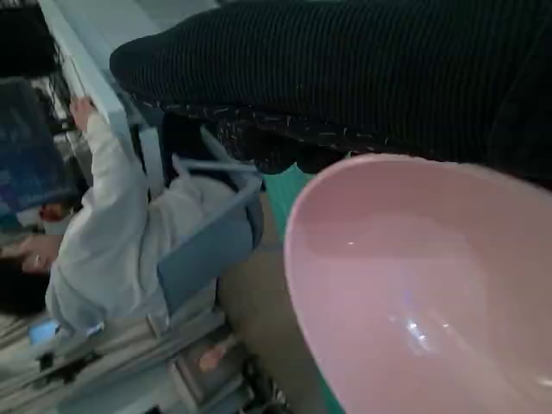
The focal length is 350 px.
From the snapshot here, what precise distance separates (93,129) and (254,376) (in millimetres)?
3427

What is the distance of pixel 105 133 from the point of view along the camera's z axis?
960mm

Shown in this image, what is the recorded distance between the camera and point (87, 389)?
377.7 cm

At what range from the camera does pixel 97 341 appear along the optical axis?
4.009m

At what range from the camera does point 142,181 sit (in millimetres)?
972

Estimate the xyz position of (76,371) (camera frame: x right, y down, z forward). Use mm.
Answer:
(-2136, 1780, 3711)

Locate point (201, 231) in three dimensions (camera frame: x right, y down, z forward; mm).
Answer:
(-217, 76, 1022)

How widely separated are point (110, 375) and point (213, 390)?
1188 millimetres

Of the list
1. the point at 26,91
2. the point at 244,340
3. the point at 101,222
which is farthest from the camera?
the point at 244,340

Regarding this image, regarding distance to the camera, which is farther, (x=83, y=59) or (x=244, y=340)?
(x=244, y=340)

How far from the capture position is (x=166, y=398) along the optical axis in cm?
382.6

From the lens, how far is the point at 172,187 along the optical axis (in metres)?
1.169

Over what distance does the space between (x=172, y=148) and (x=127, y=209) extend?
1.158 ft

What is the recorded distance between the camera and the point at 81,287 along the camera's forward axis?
3.131 feet

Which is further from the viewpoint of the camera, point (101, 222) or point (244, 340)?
point (244, 340)

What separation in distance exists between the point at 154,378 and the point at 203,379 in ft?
2.133

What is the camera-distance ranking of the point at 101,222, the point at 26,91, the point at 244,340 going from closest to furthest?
1. the point at 101,222
2. the point at 26,91
3. the point at 244,340

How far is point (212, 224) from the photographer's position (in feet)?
3.464

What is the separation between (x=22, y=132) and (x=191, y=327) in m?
3.184

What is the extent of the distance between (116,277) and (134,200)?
0.734 ft

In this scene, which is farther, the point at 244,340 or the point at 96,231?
the point at 244,340

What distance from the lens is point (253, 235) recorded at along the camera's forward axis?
1.250 metres

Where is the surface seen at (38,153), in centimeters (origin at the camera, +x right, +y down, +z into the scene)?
(-101.8, -22.3, 148.5)
